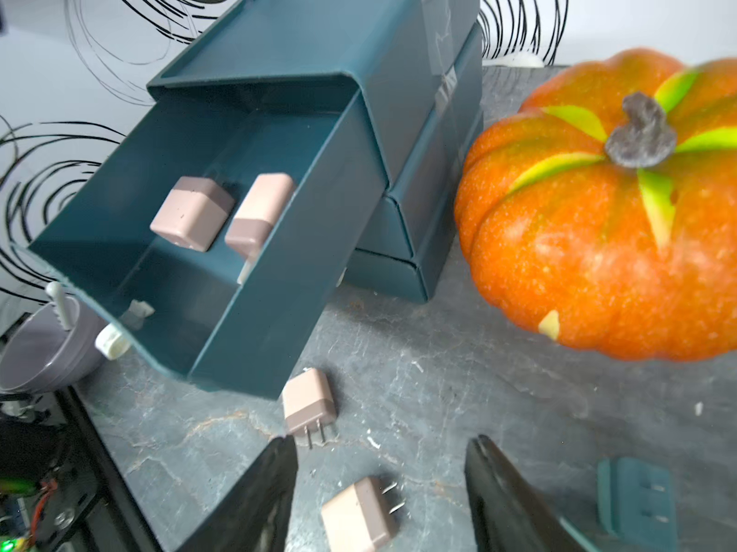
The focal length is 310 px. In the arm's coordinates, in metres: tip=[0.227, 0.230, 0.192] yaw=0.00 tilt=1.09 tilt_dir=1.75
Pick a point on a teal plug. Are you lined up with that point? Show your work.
Teal plug: pixel (635, 497)
Where the gripper would land if it went straight down: (458, 480)
Error right in the image ≈ 0.103 m
Error up in the image ≈ -0.010 m
Image right, in the arm's axes = (cos(yaw), sin(yaw)) = (cos(0.00), sin(0.00)) = (1.000, 0.000)
Image up, in the arm's axes = (-sin(yaw), cos(yaw)) = (0.000, 1.000)
Move = error right × image right + error up × image up = 0.103 × (1.000, 0.000) + (-0.010) × (0.000, 1.000) = (0.103, -0.010) m
Target = tip + move = (0.227, 0.230) + (0.103, -0.010) = (0.330, 0.220) m
Length of the move = √(0.103² + (-0.010)²) = 0.103 m
Lined up (within 0.02 m)? 0.103 ≥ 0.02, so no
